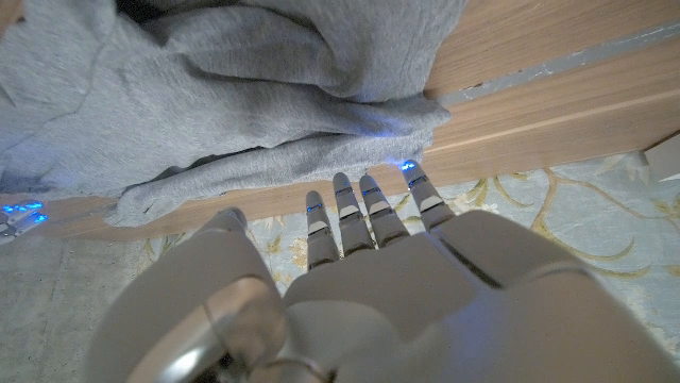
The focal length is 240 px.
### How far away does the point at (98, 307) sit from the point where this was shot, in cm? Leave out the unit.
75.4

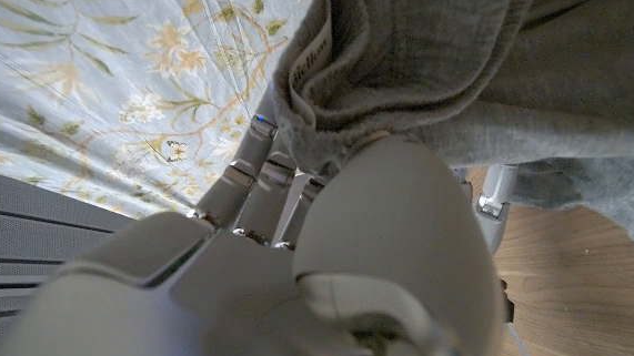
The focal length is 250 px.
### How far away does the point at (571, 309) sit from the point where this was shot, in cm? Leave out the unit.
29.7

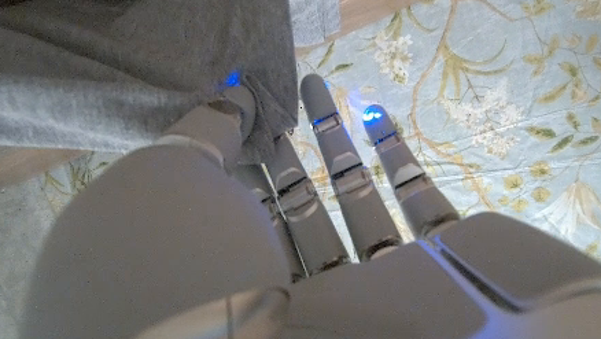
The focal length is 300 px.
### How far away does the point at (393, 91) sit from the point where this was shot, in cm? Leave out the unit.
62.0

